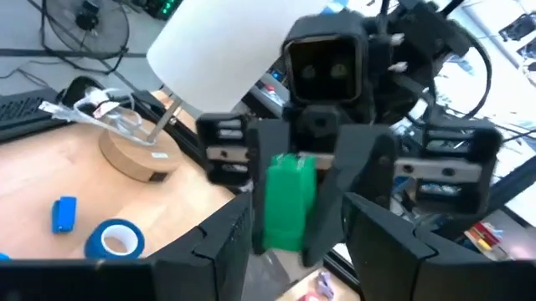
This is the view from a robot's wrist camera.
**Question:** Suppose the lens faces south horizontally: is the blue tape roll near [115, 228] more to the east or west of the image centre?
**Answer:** east

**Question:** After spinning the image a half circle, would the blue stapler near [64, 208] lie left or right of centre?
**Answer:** right

